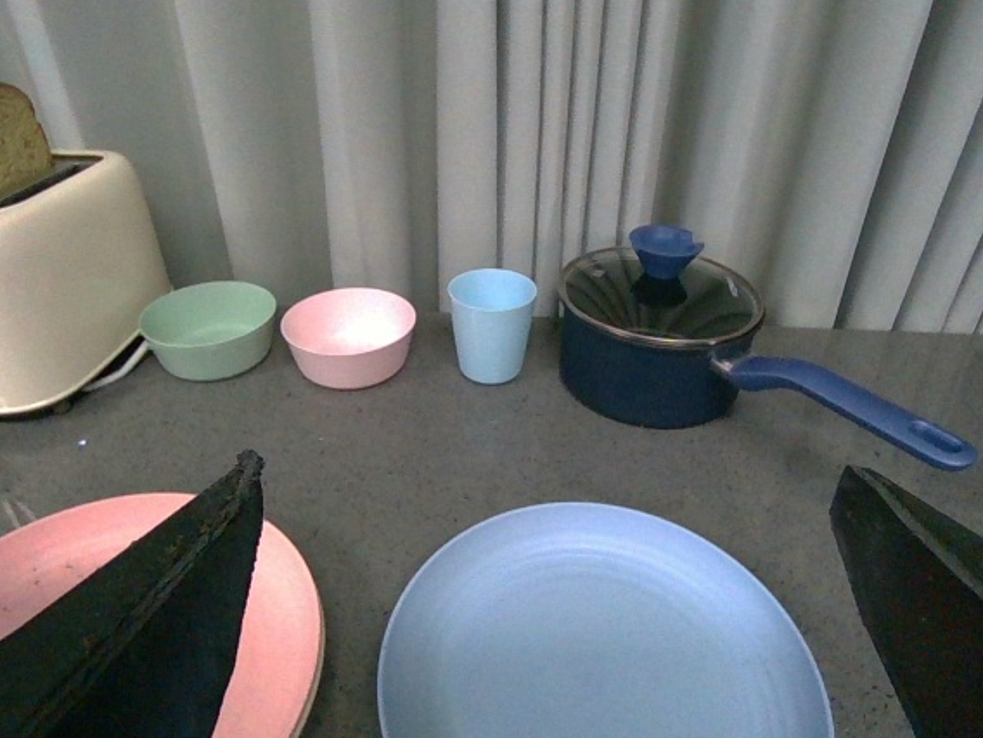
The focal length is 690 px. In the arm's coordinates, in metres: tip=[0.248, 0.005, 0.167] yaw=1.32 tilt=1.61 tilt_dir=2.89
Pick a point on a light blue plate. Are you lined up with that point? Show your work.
Light blue plate: pixel (606, 636)
Where the gripper would land if lowered vertically: below the image
Offset right in the image ≈ 0.055 m
Offset up in the image ≈ 0.181 m
Image right, in the arm's axes = (cos(yaw), sin(yaw)) = (cos(1.32), sin(1.32)) = (0.248, 0.969)
Image up, in the arm's axes = (-sin(yaw), cos(yaw)) = (-0.969, 0.248)
Move = offset right × image right + offset up × image up = 0.055 × (0.248, 0.969) + 0.181 × (-0.969, 0.248) = (-0.162, 0.098) m
New position = tip + move = (0.248, 0.005) + (-0.162, 0.098) = (0.086, 0.103) m
Length of the move = √((-0.162)² + 0.098²) = 0.189 m
Lined up (within 0.02 m)? 0.189 ≥ 0.02, so no
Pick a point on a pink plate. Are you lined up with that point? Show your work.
Pink plate: pixel (303, 624)
Where the gripper would land if lowered vertically: below the image
Offset right in the image ≈ -0.107 m
Offset up in the image ≈ 0.168 m
Image right, in the arm's axes = (cos(yaw), sin(yaw)) = (cos(1.32), sin(1.32)) = (0.248, 0.969)
Image up, in the arm's axes = (-sin(yaw), cos(yaw)) = (-0.969, 0.248)
Move = offset right × image right + offset up × image up = -0.107 × (0.248, 0.969) + 0.168 × (-0.969, 0.248) = (-0.189, -0.062) m
New position = tip + move = (0.248, 0.005) + (-0.189, -0.062) = (0.059, -0.057) m
Length of the move = √((-0.189)² + (-0.062)²) = 0.199 m
Lined up (within 0.02 m)? 0.199 ≥ 0.02, so no
